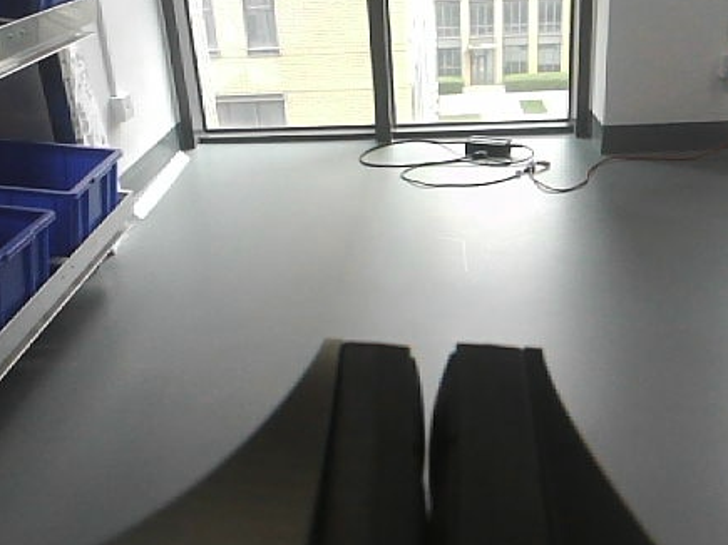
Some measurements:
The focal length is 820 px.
The spot at pixel <189, 300> nearer to the lens than the spot at pixel <481, 54>?
a: No
b: Yes
Answer: b
I need the depth offset of the spot at pixel <328, 152> relative to the spot at pixel <208, 370>, please.
a: 6.9 ft
b: 4.7 ft
Answer: b
How far off is the spot at pixel <569, 189> from whoever took this picture?
a: 23.1 ft
b: 14.5 ft
c: 9.0 ft
Answer: c
Does the spot at pixel <143, 450> or the spot at pixel <179, 524> sit farther from the camera?
a: the spot at pixel <143, 450>
b: the spot at pixel <179, 524>
Answer: a
How far would I have to move to get from the spot at pixel <208, 370> to the spot at pixel <569, 189> in a straight line?
a: 4.7 ft
b: 8.5 ft
c: 27.1 ft
d: 15.2 ft
Answer: a
